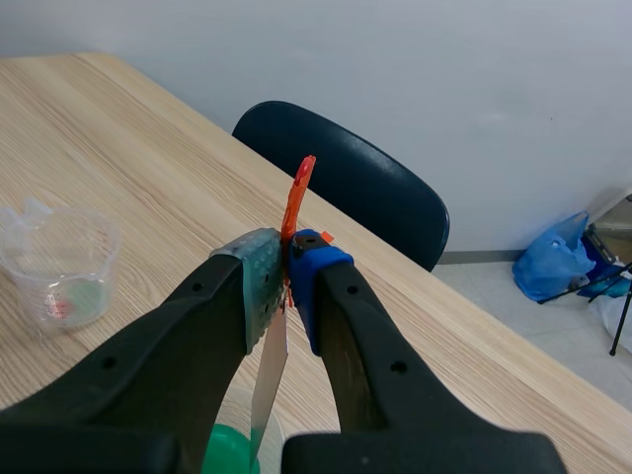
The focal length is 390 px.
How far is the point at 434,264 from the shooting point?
590 millimetres

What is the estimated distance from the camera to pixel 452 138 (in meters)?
1.261

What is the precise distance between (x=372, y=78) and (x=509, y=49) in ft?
1.355

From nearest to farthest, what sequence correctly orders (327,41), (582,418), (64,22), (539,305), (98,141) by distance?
(582,418) → (98,141) → (64,22) → (327,41) → (539,305)

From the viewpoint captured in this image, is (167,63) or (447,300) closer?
(447,300)

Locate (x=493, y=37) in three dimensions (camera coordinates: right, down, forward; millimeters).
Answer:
(467, -539, 1041)

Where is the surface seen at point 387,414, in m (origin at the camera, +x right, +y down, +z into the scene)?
(0.009, 0.026, 0.055)

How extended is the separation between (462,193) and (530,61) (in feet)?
1.632

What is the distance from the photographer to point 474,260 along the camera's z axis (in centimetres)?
183.1

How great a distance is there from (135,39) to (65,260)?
1.969ft

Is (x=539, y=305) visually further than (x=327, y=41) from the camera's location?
Yes

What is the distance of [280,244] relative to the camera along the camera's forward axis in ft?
0.409

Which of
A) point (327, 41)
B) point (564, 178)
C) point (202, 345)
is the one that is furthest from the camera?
point (564, 178)

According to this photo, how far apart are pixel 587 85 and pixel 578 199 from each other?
628mm

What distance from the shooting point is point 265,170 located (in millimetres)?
662

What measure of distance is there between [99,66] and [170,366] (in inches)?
34.70

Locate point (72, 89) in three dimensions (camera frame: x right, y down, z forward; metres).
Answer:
(-0.441, -0.258, 0.676)

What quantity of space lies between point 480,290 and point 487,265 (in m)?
0.209

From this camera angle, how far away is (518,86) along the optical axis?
46.63 inches

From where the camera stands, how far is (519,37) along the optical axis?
3.493 feet

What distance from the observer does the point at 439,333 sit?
1.652 ft

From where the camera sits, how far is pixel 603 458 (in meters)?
0.435
